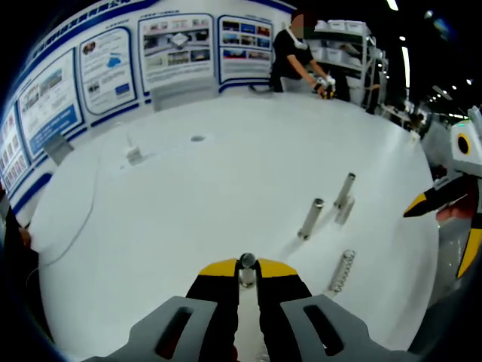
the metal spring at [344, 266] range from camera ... 5 inches.
